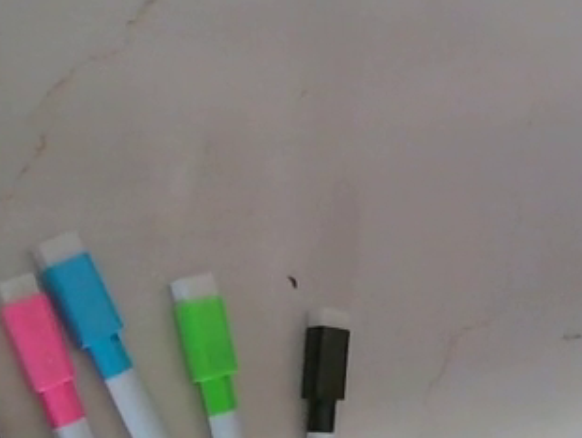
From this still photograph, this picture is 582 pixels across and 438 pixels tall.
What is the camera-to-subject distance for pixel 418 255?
0.938 ft

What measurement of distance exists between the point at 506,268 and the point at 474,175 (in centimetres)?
4.3

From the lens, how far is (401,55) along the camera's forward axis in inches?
12.03

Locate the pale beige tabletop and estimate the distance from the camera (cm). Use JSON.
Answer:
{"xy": [448, 79], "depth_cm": 31.6}

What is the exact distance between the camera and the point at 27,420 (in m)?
0.20

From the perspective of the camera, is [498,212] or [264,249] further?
[498,212]

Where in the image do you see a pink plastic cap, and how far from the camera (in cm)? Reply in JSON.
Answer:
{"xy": [36, 337], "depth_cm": 20.0}

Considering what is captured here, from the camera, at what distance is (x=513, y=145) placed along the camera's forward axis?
0.33 meters

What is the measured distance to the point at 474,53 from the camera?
1.080ft

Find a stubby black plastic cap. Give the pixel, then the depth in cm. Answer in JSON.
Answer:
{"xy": [326, 360], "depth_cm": 24.3}

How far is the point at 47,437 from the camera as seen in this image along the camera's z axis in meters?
0.21

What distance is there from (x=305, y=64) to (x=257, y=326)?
3.97 inches

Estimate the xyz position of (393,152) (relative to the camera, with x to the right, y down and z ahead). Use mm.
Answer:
(41, -26, 291)

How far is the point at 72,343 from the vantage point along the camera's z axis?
0.703 feet

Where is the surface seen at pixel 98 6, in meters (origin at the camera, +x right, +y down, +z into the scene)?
(-0.060, -0.067, 0.244)

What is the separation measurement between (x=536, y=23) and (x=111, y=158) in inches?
9.01

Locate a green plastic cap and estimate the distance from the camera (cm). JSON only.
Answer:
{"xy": [204, 328], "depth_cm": 22.5}

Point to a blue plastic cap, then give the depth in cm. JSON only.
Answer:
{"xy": [83, 300], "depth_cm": 21.0}

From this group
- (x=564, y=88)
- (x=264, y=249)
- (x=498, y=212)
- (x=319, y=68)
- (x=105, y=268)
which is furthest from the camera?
(x=564, y=88)

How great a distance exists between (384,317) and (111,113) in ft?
0.39

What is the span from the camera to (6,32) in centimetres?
22.8

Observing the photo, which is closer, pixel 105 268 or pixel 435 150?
pixel 105 268
